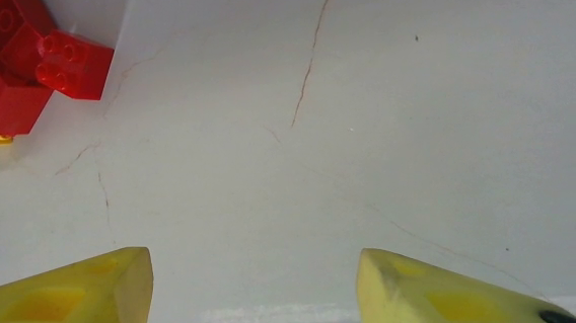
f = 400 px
Aligning the fingers with the red studded plastic brick @ (74, 68), as seen in the wrist camera, takes a vertical move of 0.3 centimetres up.
In this image, the red studded plastic brick @ (74, 68) sits on the gripper's left.
From the viewpoint of this photo, the red studded plastic brick @ (74, 68) is 21.3 centimetres away.
